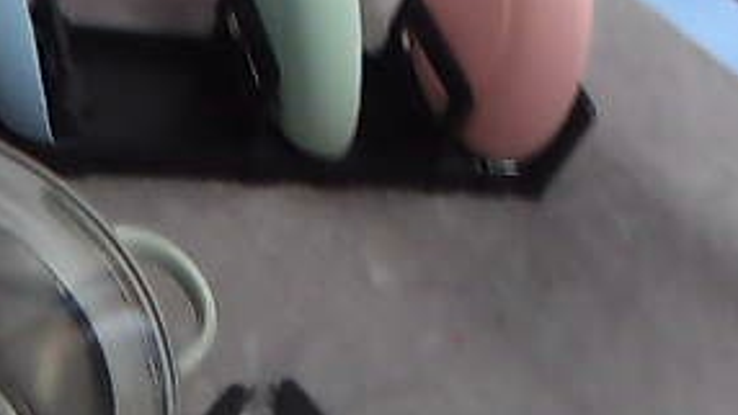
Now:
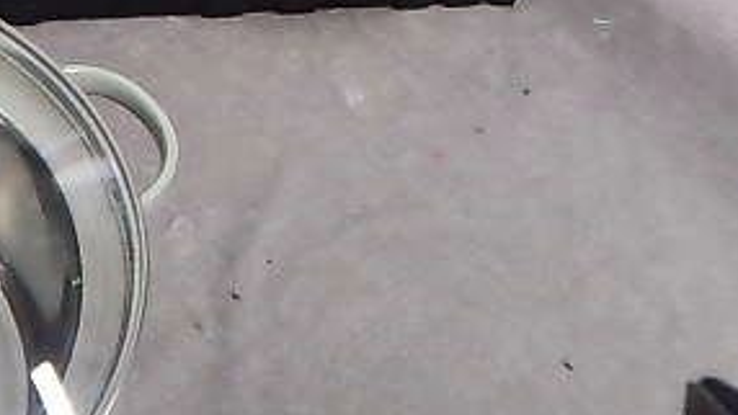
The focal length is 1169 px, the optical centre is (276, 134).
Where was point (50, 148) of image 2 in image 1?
[98, 312]
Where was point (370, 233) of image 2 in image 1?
[386, 414]
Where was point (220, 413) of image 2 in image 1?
out of view
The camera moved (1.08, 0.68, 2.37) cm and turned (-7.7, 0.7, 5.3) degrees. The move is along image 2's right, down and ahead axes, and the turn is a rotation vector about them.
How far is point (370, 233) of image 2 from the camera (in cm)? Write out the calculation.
Same point in image 1: (386, 414)
Lens distortion: small
Corrected for the turn = (386, 414) rotated by (7.7, -0.7, -5.3) degrees = (387, 242)
Shift in x = 387 - 370 = 17 px
Pixels from centre = 387 - 276 = 111 px
Depth = (focal length * move right - pixels from centre * move ahead) / shift = (1169 * 1.08 - 111 * 2.37) / 17 = (1262.52 - 263.07) / 17 = 999.45 / 17 = 58.8 cm
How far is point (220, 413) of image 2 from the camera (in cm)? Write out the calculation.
Same point in image 1: out of view, so can't triangulate
Depth by eye ~ 50.3 cm
